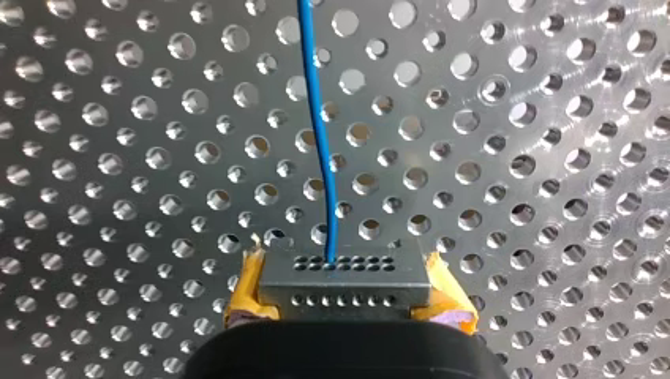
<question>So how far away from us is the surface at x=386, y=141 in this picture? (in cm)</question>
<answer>approx. 18.2 centimeters</answer>
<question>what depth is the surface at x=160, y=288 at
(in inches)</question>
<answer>approx. 8.3 inches</answer>
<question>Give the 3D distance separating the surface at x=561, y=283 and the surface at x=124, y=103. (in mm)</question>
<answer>approx. 190 millimeters</answer>
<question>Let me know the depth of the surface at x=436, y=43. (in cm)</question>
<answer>approx. 17.1 centimeters</answer>
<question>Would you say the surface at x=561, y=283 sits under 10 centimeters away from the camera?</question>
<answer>no</answer>
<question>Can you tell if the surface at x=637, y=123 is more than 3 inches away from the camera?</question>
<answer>yes</answer>
